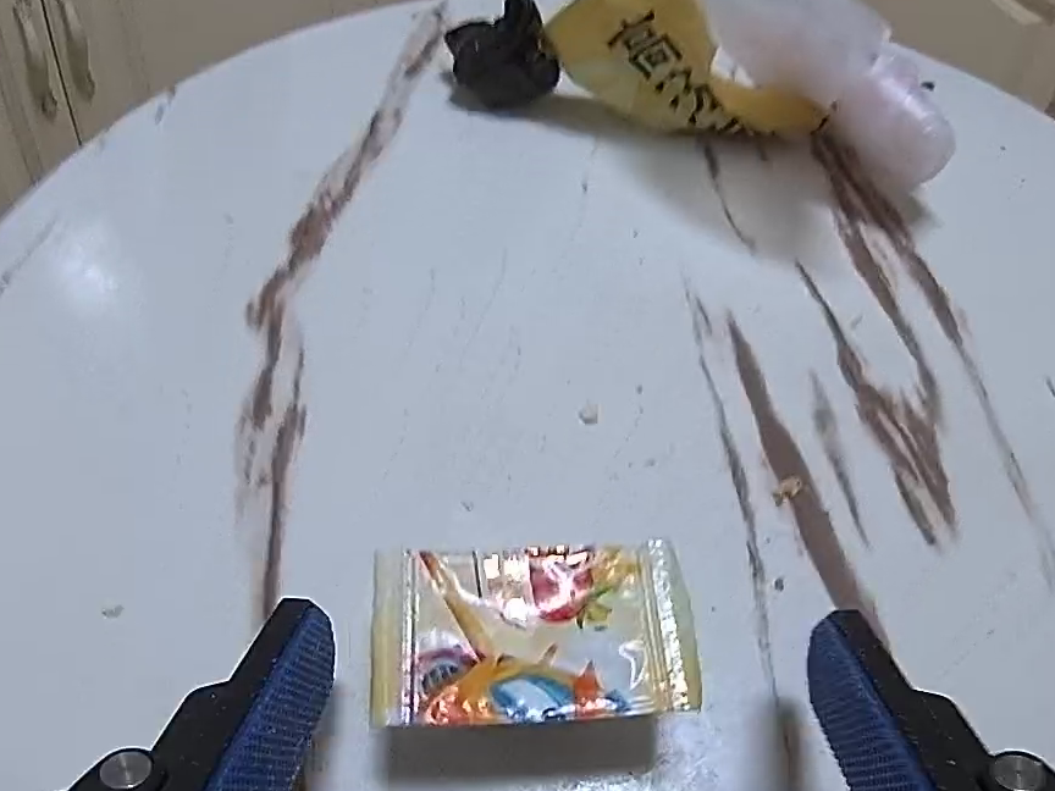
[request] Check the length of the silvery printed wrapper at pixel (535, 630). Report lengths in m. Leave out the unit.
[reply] 0.054
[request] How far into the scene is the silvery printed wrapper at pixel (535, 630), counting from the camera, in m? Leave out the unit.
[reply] 0.128
